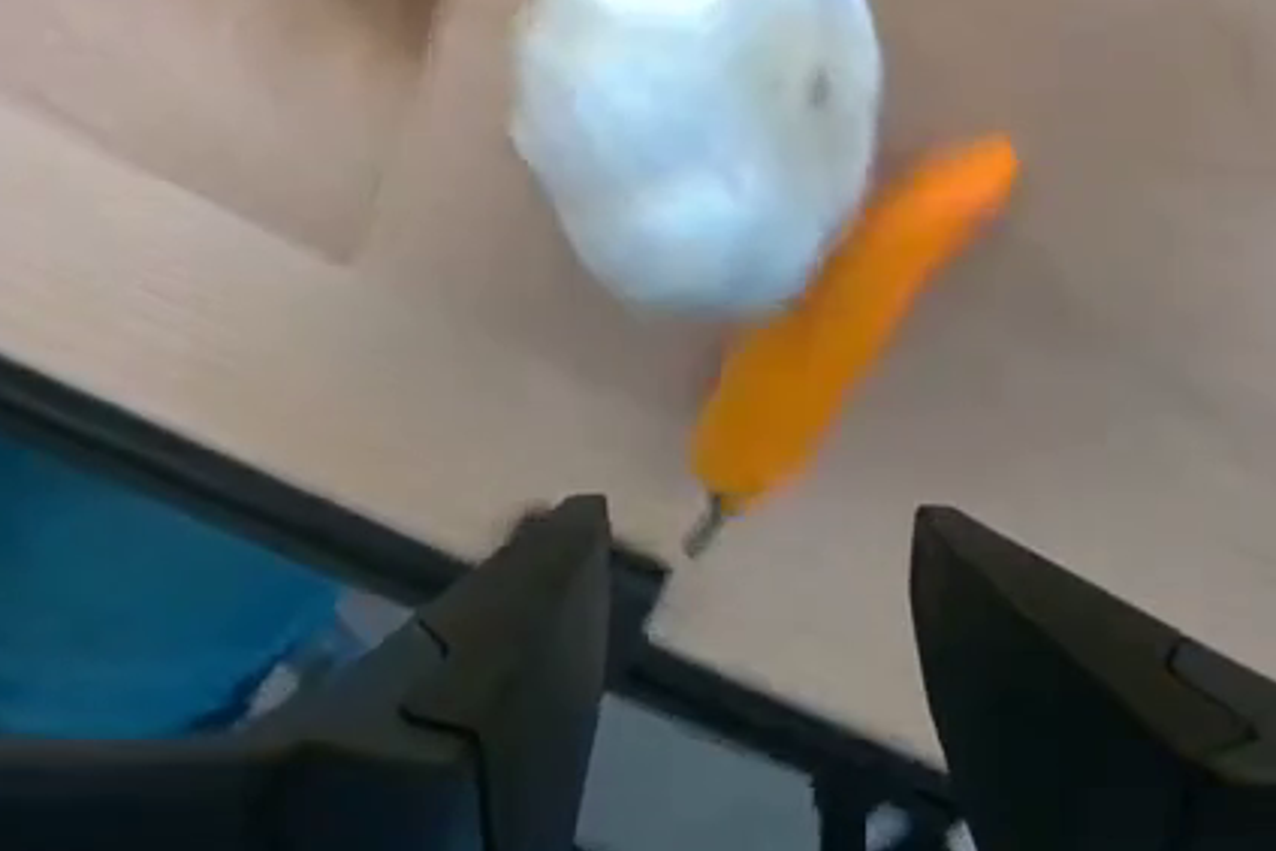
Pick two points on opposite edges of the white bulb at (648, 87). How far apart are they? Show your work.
True size: about 3.3 cm
Edges: (518, 82), (879, 97)
Size in pixels = sqrt((879 - 518)^2 + (97 - 82)^2) = 361 px
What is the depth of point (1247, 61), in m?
0.095
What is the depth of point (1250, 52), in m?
0.094
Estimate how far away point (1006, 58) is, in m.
0.099
